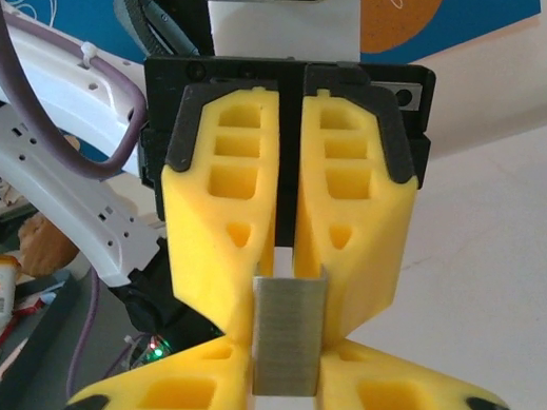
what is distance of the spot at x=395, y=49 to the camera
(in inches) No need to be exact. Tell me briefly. About 24 in.
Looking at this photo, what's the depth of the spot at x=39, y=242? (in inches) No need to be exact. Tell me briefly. Close to 28 in.
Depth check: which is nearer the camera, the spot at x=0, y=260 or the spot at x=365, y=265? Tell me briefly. The nearer one is the spot at x=365, y=265.
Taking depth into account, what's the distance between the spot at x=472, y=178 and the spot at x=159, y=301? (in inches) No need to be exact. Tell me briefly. Roughly 17 in.
